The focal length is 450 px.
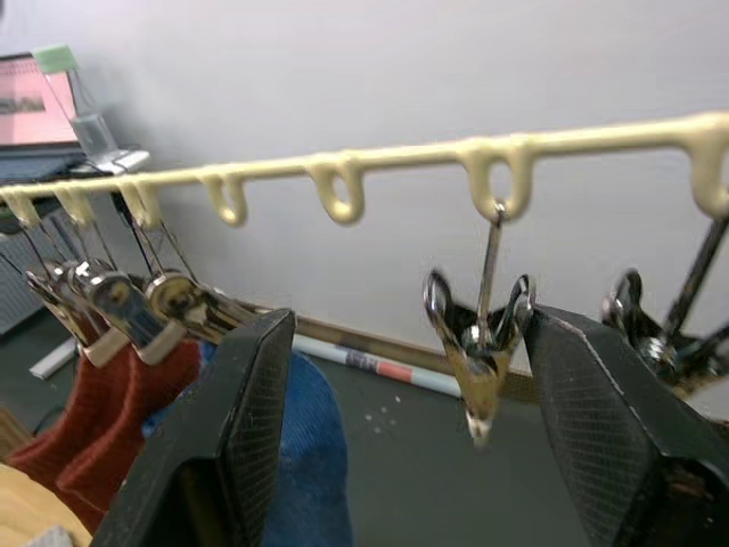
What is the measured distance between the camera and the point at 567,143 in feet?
0.273

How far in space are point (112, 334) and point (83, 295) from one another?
0.035 metres

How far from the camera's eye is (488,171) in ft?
0.298

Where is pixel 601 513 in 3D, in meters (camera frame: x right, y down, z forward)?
(0.037, 0.037, 0.068)

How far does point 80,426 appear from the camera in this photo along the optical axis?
198 mm

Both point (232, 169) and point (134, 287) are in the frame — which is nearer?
point (232, 169)

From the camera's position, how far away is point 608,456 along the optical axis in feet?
0.219

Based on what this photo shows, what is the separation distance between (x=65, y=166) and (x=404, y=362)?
95.5 cm

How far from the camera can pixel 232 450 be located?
6.2cm

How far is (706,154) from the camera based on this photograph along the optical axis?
7.4cm

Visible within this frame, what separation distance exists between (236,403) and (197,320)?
91mm

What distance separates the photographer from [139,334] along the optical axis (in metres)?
0.182

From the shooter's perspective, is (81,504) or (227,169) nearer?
(227,169)

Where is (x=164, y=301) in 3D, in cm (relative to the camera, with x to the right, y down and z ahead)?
(-6.2, 0.9, 13.8)

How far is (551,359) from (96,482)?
20.0 cm

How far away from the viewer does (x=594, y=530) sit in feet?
0.230

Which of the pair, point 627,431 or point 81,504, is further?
point 81,504

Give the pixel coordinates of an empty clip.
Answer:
(478,343)
